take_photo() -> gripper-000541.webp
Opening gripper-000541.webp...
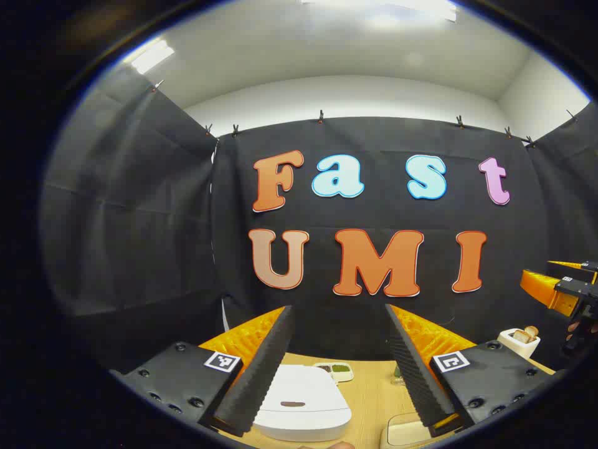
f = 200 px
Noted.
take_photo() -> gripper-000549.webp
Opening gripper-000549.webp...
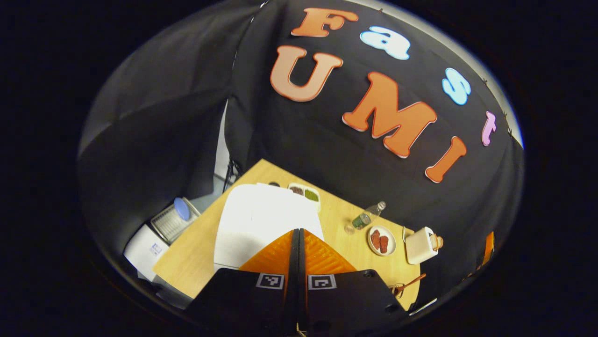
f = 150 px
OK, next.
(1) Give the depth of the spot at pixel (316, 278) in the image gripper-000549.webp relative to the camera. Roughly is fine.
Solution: Along the camera's viewing axis, the spot at pixel (316, 278) in the image gripper-000549.webp is 62 millimetres out.
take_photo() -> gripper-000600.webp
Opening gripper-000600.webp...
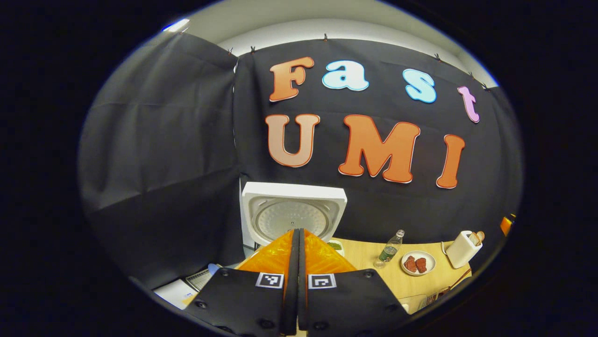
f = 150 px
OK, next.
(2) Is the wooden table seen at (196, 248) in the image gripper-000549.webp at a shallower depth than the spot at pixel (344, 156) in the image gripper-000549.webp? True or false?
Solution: true
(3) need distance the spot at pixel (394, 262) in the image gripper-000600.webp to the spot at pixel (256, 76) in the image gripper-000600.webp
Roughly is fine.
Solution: The distance from the spot at pixel (394, 262) in the image gripper-000600.webp to the spot at pixel (256, 76) in the image gripper-000600.webp is 1499 millimetres.
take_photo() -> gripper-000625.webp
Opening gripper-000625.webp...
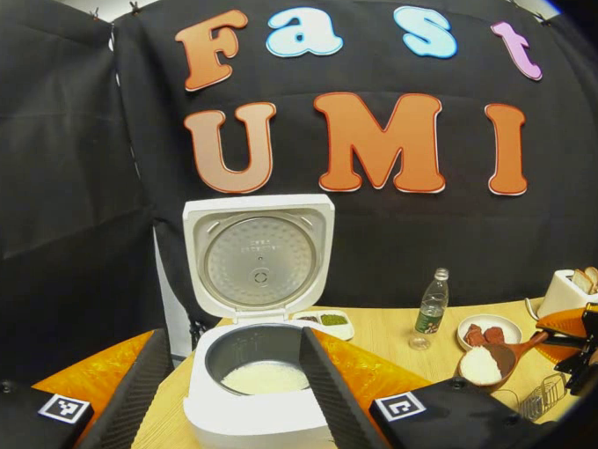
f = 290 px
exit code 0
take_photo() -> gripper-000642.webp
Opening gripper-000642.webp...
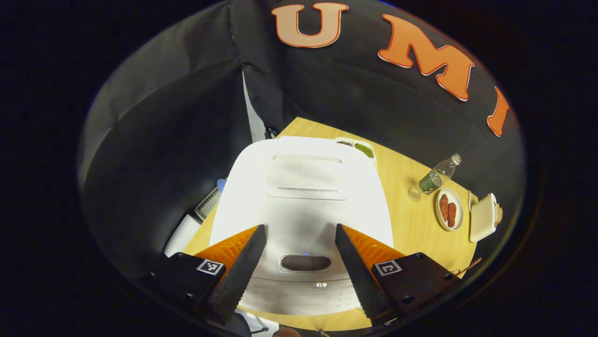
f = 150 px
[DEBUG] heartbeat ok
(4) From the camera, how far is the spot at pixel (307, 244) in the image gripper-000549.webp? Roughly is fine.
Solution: The distance from the camera to the spot at pixel (307, 244) in the image gripper-000549.webp is 110 millimetres.
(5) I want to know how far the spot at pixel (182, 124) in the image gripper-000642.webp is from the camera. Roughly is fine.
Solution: The camera is separated from the spot at pixel (182, 124) in the image gripper-000642.webp by 453 millimetres.
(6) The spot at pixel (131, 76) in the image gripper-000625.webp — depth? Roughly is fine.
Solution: In camera coordinates, the spot at pixel (131, 76) in the image gripper-000625.webp has a depth of 858 millimetres.
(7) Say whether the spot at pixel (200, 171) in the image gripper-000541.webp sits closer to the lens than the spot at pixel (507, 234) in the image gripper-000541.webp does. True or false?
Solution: false
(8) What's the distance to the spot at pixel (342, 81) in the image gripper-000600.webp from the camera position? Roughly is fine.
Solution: Along the camera's viewing axis, the spot at pixel (342, 81) in the image gripper-000600.webp is 617 millimetres out.
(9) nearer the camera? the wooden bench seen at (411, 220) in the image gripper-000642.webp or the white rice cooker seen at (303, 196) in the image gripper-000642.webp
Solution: In the depth comparison of the wooden bench seen at (411, 220) in the image gripper-000642.webp and the white rice cooker seen at (303, 196) in the image gripper-000642.webp, the closer one is the white rice cooker.
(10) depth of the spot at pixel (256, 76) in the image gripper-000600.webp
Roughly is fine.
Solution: The depth of the spot at pixel (256, 76) in the image gripper-000600.webp is 839 millimetres.
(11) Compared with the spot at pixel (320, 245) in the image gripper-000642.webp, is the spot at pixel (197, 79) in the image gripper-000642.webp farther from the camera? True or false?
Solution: true
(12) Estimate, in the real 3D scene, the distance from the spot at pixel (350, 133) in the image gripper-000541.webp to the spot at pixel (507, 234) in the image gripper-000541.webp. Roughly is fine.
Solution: A straight line from the spot at pixel (350, 133) in the image gripper-000541.webp to the spot at pixel (507, 234) in the image gripper-000541.webp would be 922 millimetres long.
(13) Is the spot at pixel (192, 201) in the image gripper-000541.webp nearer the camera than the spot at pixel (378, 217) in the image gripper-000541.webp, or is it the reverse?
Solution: Between the spot at pixel (192, 201) in the image gripper-000541.webp and the spot at pixel (378, 217) in the image gripper-000541.webp, the one closer to the camera is the spot at pixel (378, 217) in the image gripper-000541.webp.
